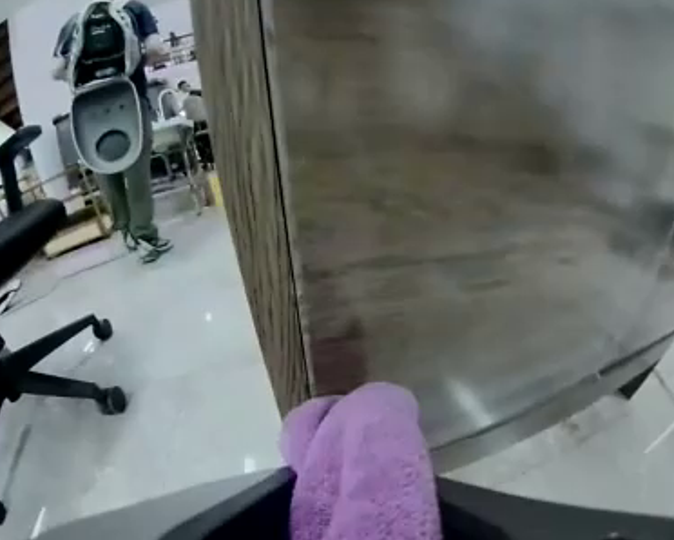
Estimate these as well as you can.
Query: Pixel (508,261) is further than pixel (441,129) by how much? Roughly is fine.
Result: 37 mm
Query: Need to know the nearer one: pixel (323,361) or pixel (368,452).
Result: pixel (368,452)
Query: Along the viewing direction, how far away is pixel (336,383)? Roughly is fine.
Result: 131 mm
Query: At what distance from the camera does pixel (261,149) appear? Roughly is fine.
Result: 81 mm
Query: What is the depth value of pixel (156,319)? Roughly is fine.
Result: 707 mm
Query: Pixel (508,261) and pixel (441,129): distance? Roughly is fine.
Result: 76 mm
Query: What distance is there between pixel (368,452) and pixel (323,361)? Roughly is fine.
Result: 58 mm
